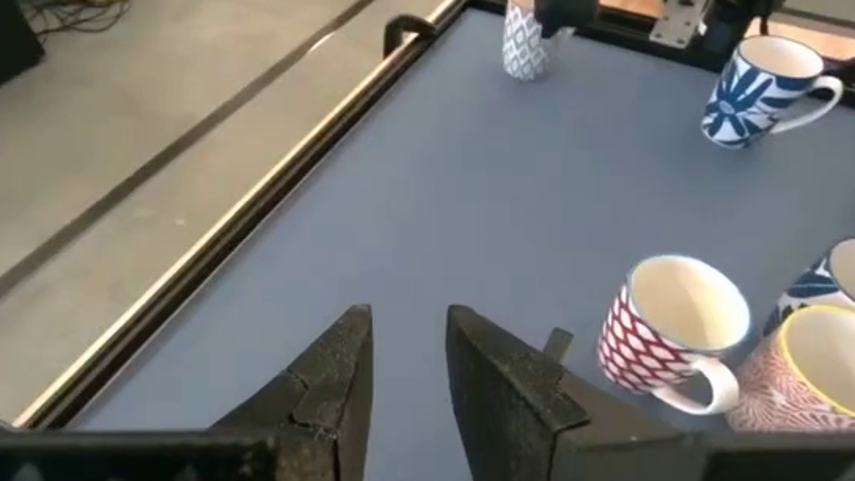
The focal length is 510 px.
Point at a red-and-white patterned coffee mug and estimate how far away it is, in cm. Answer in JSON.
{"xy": [679, 316], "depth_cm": 41.1}
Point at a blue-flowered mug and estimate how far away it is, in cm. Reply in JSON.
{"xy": [774, 68], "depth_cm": 55.0}
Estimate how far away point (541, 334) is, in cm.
47.7
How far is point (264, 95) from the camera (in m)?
2.171
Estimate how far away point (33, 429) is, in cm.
41.8
